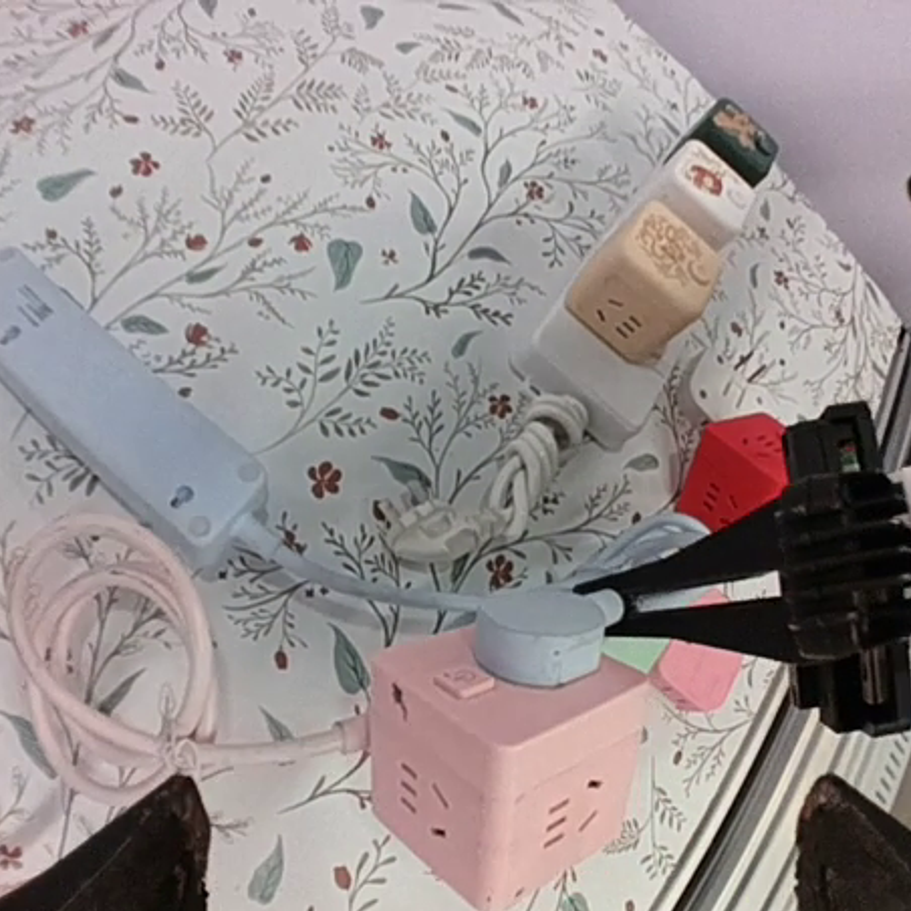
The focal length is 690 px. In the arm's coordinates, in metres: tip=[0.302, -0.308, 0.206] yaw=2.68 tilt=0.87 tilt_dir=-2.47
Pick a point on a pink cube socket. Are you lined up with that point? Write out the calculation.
Pink cube socket: pixel (500, 776)
Going straight down, the gripper lands at: (286, 740)
Error right in the picture ~ 0.027 m
Error up in the picture ~ 0.001 m
Picture right, in the arm's axes = (cos(yaw), sin(yaw)) = (cos(2.68), sin(2.68)) = (-0.895, 0.445)
Picture up, in the arm's axes = (-sin(yaw), cos(yaw)) = (-0.445, -0.895)
Move = error right * picture right + error up * picture up = 0.027 * (-0.895, 0.445) + 0.001 * (-0.445, -0.895) = (-0.025, 0.011) m
Target = tip + move = (0.302, -0.308) + (-0.025, 0.011) = (0.277, -0.297) m
Distance to move = sqrt((-0.025)**2 + 0.011**2) = 0.027 m
Lined up (within 0.02 m)? 0.027 >= 0.02, so no
